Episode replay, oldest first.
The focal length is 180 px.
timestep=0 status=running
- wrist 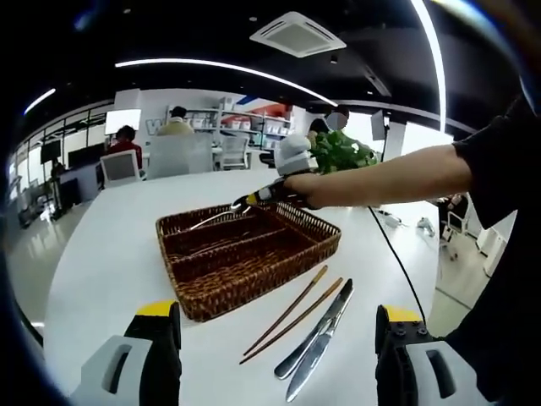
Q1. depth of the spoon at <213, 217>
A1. Somewhere near 0.41 m.

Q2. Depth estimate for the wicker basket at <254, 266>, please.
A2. Around 0.31 m.

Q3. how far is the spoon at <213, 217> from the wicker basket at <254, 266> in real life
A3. 0.18 m

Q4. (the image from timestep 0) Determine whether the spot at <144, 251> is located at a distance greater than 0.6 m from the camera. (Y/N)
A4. N

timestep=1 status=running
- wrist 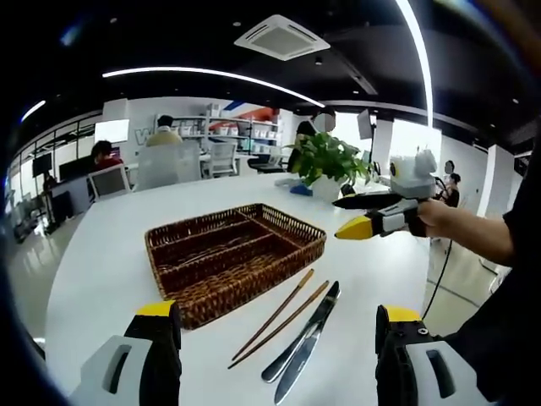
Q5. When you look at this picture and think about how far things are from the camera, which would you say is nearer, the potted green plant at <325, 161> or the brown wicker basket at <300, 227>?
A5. The brown wicker basket.

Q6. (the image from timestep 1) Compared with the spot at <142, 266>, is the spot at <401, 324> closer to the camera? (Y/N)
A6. Y

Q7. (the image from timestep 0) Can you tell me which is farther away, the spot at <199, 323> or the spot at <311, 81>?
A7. Farther: the spot at <311, 81>

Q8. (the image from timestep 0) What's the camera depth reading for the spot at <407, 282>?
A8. The depth is 0.30 m.

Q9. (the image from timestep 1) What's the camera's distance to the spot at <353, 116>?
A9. Approximately 4.05 m.

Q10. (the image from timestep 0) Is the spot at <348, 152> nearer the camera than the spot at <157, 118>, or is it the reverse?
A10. That's the spot at <348, 152>.

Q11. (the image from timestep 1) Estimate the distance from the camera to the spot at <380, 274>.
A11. It's roughly 0.34 m from the lens.

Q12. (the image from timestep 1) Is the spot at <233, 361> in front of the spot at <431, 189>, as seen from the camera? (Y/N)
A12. Y

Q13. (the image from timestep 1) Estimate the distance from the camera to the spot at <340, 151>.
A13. Its depth is about 0.67 m.

